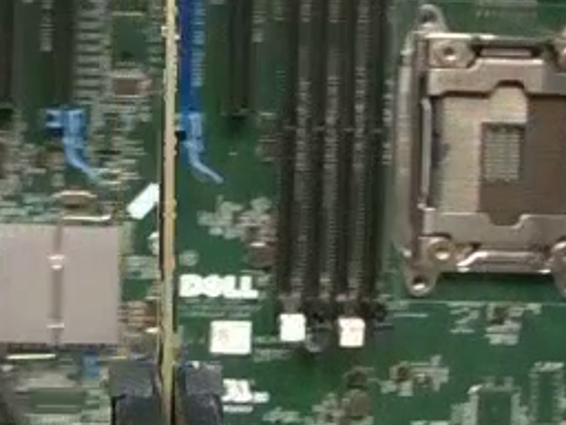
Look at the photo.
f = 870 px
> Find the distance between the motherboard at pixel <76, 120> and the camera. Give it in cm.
29.0 centimeters
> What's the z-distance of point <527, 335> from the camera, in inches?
13.5 inches
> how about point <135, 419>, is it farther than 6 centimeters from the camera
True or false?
true
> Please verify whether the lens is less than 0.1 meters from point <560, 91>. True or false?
false
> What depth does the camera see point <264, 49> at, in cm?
31.0 centimeters
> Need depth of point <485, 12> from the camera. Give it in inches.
12.8 inches
